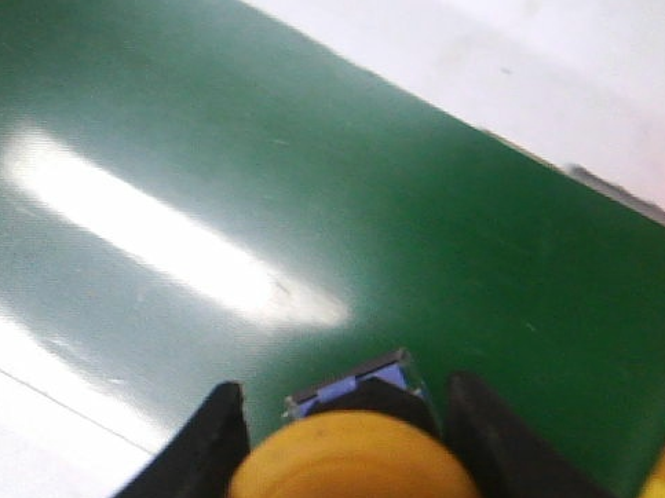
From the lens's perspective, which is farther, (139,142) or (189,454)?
(139,142)

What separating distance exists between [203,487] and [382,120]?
0.559ft

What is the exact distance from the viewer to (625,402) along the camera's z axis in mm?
222

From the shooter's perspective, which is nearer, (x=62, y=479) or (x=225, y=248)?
(x=225, y=248)

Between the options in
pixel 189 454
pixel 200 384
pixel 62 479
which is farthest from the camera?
pixel 62 479

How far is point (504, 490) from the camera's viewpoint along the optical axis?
0.265 ft

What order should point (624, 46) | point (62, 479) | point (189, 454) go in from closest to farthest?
point (189, 454)
point (62, 479)
point (624, 46)

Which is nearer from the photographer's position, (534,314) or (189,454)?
(189,454)

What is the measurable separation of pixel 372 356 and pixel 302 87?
0.095 metres

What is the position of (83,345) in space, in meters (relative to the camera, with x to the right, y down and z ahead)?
(-0.081, 0.032, 0.224)

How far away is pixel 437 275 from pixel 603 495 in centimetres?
15.1

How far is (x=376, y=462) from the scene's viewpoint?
87mm

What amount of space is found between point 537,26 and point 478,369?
0.173 metres

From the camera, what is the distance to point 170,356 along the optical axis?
0.224 metres

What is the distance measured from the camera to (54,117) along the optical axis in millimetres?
234

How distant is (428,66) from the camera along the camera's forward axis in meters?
0.309

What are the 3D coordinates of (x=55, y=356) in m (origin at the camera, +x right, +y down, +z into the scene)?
(-0.090, 0.035, 0.223)

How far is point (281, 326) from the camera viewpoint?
0.738 ft

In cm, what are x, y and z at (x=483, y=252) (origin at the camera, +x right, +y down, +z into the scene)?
(5.1, 0.1, 22.8)

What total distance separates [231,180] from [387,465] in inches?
6.22

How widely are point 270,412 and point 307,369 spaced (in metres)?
0.018

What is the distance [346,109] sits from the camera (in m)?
0.234

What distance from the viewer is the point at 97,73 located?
0.236m
